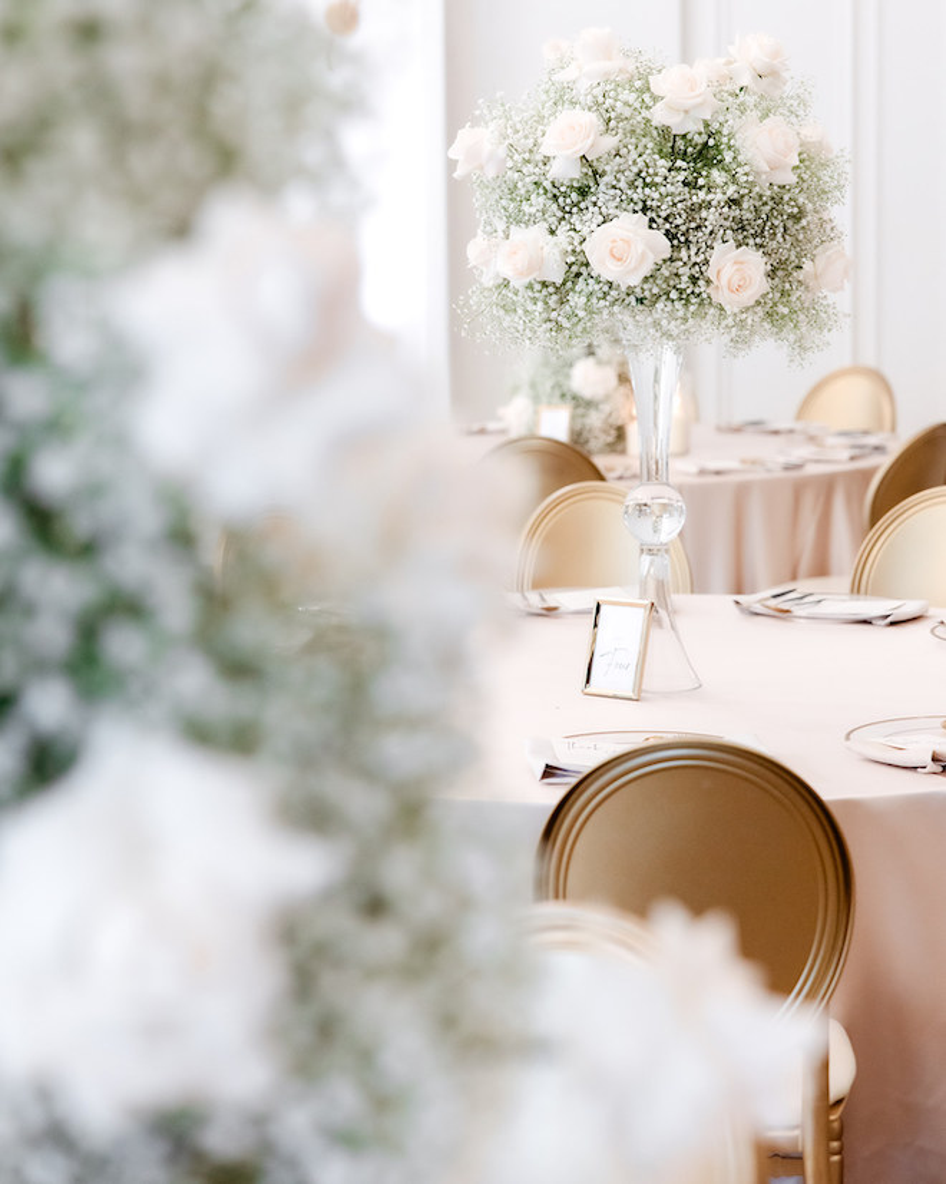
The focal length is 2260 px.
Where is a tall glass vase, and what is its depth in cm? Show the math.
Position in the image: (658, 513)
Opposite edges: (650, 347), (664, 688)
Size in the image = sqrt((664 - 650)^2 + (688 - 347)^2) = 341 px
True size ≈ 50.1 cm
Depth = focal length * true size / size in the image = 2260 * 50.1 / 341 = 332.0 cm
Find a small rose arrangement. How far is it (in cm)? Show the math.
Position in the image: (654, 201)
Opposite edges: (473, 198), (837, 204)
Size in the image = sqrt((837 - 473)^2 + (204 - 198)^2) = 364 px
True size ≈ 50.6 cm
Depth = focal length * true size / size in the image = 2260 * 50.6 / 364 = 314.2 cm
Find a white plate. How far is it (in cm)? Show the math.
Position in the image: (833, 607)
Opposite edges: (736, 602), (926, 609)
Size in the image = sqrt((926 - 736)^2 + (609 - 602)^2) = 190 px
True size ≈ 32.1 cm
Depth = focal length * true size / size in the image = 2260 * 32.1 / 190 = 381.8 cm
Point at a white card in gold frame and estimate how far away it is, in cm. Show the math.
Position in the image: (618, 648)
Opposite edges: (608, 697), (627, 601)
Size in the image = sqrt((627 - 608)^2 + (697 - 601)^2) = 98 px
True size ≈ 14.1 cm
Depth = focal length * true size / size in the image = 2260 * 14.1 / 98 = 325.2 cm
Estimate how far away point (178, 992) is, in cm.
152.6
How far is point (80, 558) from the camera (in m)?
1.558
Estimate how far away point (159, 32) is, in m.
1.570
